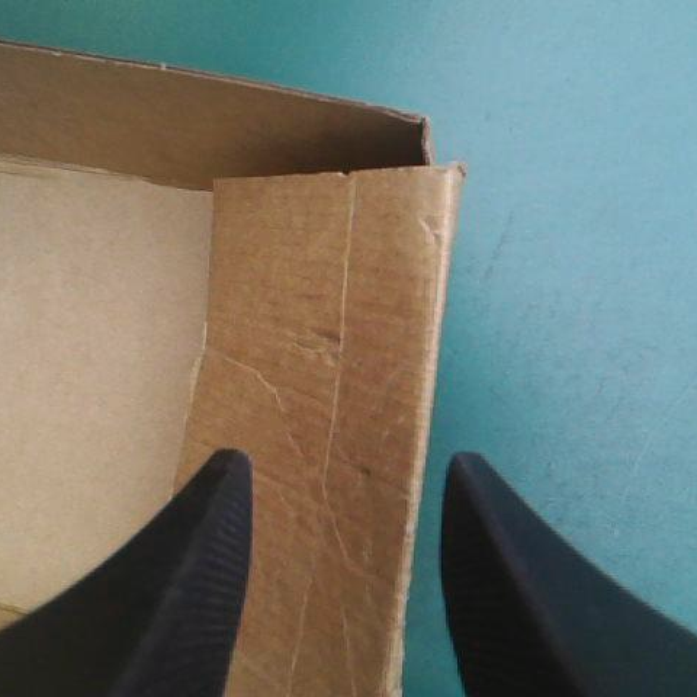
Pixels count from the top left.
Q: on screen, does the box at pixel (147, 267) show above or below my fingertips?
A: above
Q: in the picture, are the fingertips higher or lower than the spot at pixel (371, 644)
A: higher
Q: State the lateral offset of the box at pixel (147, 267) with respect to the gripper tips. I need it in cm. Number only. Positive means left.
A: 7.6
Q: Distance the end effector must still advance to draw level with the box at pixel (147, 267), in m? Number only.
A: 0.163
